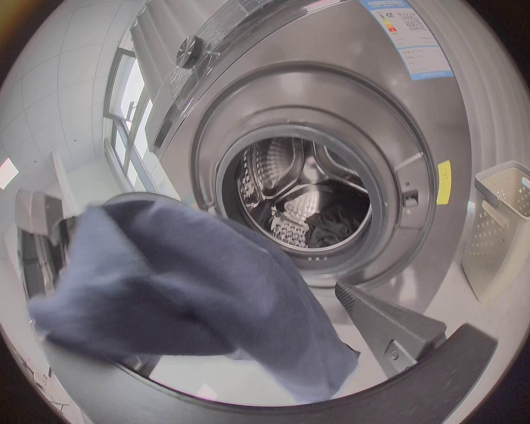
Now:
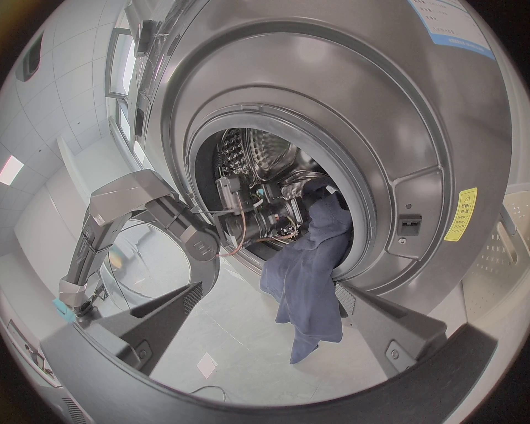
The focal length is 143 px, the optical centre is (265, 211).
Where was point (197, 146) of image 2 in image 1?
[233, 153]
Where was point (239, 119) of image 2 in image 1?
[284, 130]
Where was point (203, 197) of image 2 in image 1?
[225, 206]
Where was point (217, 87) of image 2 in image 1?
[265, 104]
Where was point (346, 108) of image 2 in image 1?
[361, 122]
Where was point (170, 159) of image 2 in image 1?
[193, 169]
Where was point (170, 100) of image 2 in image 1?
[211, 111]
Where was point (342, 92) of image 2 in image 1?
[359, 113]
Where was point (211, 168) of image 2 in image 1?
[234, 178]
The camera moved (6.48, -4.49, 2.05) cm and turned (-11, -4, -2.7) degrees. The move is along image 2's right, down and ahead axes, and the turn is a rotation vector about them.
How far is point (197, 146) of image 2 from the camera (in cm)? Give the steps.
Same point in image 1: (233, 153)
Lens distortion: too large to triangulate
Estimated depth ≈ 18.1 cm
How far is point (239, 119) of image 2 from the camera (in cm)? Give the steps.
Same point in image 1: (284, 130)
Lens distortion: too large to triangulate
Estimated depth ≈ 12.1 cm
